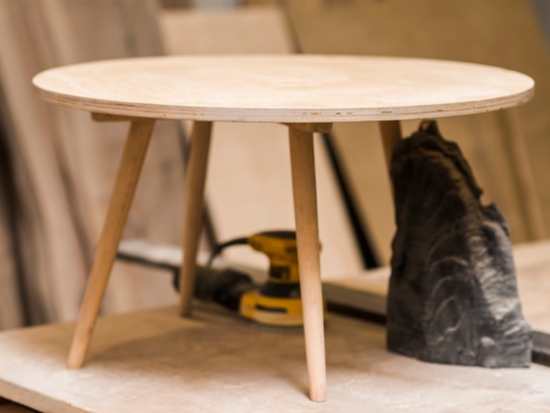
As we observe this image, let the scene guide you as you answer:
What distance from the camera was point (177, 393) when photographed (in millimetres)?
2692

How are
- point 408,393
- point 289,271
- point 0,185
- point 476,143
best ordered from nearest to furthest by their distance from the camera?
point 408,393, point 289,271, point 0,185, point 476,143

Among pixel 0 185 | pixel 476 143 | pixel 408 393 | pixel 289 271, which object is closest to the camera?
pixel 408 393

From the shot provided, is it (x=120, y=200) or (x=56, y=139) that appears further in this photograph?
(x=56, y=139)

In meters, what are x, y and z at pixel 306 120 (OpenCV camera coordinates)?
(0.05, -0.13, 2.29)

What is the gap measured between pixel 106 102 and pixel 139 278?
8.66 feet

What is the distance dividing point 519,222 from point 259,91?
11.1 feet

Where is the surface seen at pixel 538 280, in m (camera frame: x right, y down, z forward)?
(0.62, 0.17, 3.73)

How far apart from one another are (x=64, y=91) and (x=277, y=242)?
2.77 ft

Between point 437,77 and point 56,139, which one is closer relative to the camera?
point 437,77

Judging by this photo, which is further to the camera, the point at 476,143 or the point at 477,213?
the point at 476,143

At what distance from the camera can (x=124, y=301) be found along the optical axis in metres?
4.90

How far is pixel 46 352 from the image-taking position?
9.94 ft

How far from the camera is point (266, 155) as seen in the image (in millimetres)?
5263

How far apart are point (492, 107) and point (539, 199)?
11.7 ft

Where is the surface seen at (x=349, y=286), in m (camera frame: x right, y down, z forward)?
(0.17, 0.18, 3.65)

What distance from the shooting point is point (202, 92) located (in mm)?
2540

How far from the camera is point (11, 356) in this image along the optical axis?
298 cm

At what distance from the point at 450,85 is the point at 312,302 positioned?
45cm

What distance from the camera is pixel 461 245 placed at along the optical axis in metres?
2.87

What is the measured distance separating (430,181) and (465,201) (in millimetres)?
76

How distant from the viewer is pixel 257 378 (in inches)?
110

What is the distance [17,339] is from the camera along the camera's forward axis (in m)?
3.15
